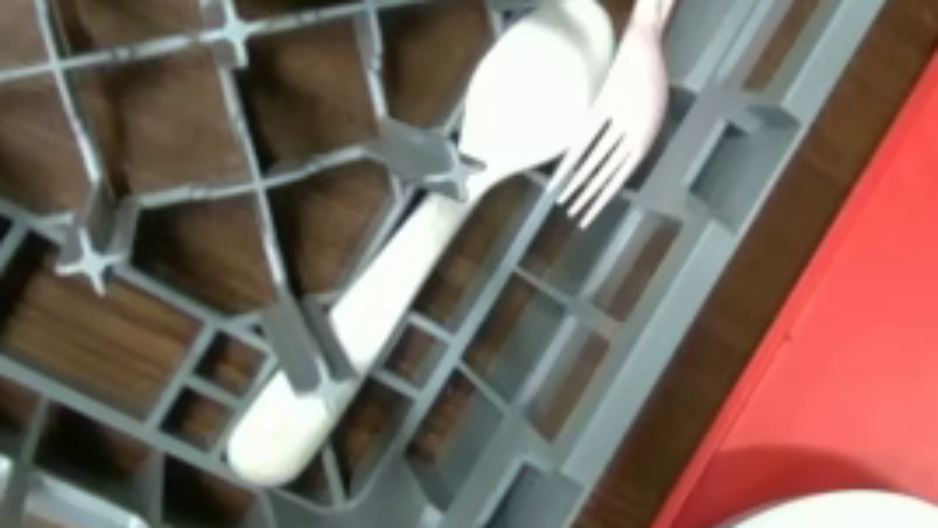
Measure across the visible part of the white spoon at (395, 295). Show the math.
True size ≈ 15.8 cm
Endpoints: (269, 484), (595, 0)
Size in pixels = √((595 - 269)² + (484 - 0)²) = 584 px
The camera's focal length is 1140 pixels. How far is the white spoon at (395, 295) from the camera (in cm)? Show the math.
Distance from the camera = focal length × true size / size in pixels = 1140 × 15.8 / 584 = 30.8 cm
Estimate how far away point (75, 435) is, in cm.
30.4
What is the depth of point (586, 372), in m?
0.270
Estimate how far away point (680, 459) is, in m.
0.378
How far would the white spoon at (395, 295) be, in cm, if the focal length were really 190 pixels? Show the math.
Distance from the camera = focal length × true size / size in pixels = 190 × 15.8 / 584 = 5.1 cm
